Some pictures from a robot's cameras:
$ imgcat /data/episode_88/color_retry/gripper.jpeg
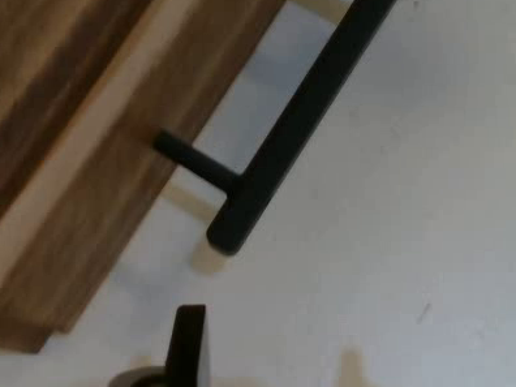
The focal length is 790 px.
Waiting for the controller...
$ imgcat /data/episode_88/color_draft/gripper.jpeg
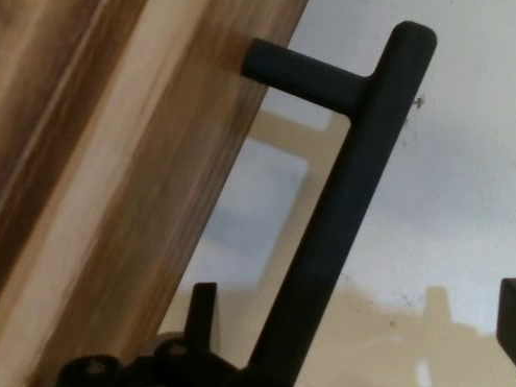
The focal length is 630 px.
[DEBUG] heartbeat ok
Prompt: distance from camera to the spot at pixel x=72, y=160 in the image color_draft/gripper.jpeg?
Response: The distance between the lens and the spot at pixel x=72, y=160 in the image color_draft/gripper.jpeg is 5.4 inches.

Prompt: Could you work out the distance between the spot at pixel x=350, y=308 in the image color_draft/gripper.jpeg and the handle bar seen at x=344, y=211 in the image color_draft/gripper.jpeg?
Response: Between the spot at pixel x=350, y=308 in the image color_draft/gripper.jpeg and the handle bar seen at x=344, y=211 in the image color_draft/gripper.jpeg, the distance is 3.0 inches.

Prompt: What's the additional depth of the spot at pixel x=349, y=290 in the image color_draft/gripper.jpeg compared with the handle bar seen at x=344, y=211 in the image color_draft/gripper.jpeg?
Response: The offset in depth of the spot at pixel x=349, y=290 in the image color_draft/gripper.jpeg relative to the handle bar seen at x=344, y=211 in the image color_draft/gripper.jpeg is 2.6 inches.

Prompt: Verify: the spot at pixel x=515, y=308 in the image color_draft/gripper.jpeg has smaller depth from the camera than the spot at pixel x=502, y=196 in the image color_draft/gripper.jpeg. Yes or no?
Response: Yes

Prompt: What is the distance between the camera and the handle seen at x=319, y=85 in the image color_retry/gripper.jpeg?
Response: As far as I can tell, the handle seen at x=319, y=85 in the image color_retry/gripper.jpeg is 13.5 inches from the camera.

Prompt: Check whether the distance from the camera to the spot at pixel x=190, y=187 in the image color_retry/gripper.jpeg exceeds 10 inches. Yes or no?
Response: Yes

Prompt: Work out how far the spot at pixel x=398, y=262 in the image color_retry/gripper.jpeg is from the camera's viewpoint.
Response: The camera's distance to the spot at pixel x=398, y=262 in the image color_retry/gripper.jpeg comes out to 15.4 inches.

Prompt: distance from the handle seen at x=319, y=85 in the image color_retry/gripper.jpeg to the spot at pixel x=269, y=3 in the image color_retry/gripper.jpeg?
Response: As the crow flies, the handle seen at x=319, y=85 in the image color_retry/gripper.jpeg to the spot at pixel x=269, y=3 in the image color_retry/gripper.jpeg is 3.2 inches.

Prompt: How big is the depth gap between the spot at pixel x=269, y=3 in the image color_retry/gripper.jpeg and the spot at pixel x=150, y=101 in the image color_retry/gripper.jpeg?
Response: The front-to-back separation from the spot at pixel x=150, y=101 in the image color_retry/gripper.jpeg back to the spot at pixel x=269, y=3 in the image color_retry/gripper.jpeg is 3.3 inches.

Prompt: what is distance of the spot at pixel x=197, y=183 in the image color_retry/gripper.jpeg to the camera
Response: Seen from the camera, the spot at pixel x=197, y=183 in the image color_retry/gripper.jpeg lies at a depth of 16.1 inches.

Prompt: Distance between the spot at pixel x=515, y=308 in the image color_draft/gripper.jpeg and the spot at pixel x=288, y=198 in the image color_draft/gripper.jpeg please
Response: In the real scene, the spot at pixel x=515, y=308 in the image color_draft/gripper.jpeg and the spot at pixel x=288, y=198 in the image color_draft/gripper.jpeg are separated by 4.9 inches, point to point.

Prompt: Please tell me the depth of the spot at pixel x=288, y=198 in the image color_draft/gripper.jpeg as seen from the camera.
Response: The z-distance from the camera to the spot at pixel x=288, y=198 in the image color_draft/gripper.jpeg is 10.8 inches.

